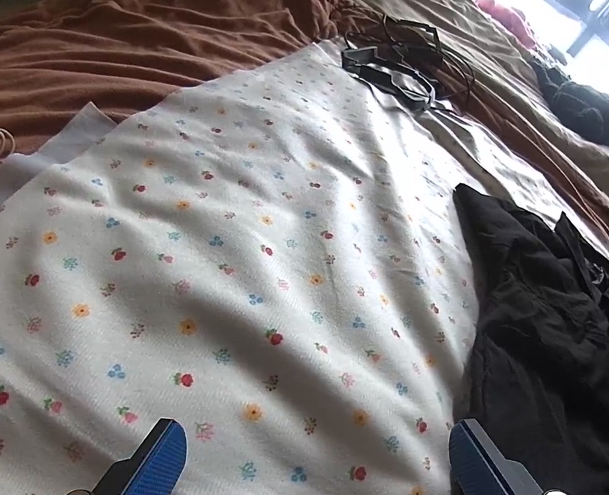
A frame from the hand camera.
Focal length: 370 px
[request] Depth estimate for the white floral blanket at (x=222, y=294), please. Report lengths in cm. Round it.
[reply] It's 17 centimetres away.
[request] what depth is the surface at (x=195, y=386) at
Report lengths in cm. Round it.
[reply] It's roughly 14 centimetres from the lens.
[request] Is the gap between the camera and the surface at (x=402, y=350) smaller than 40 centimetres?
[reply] yes
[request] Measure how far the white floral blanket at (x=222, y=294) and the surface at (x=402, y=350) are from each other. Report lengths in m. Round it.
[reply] Best guess: 0.10 metres.
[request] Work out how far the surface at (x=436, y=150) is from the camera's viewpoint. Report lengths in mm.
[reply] Estimated at 450 millimetres.
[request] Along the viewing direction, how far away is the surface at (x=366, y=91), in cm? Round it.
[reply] Close to 45 centimetres.
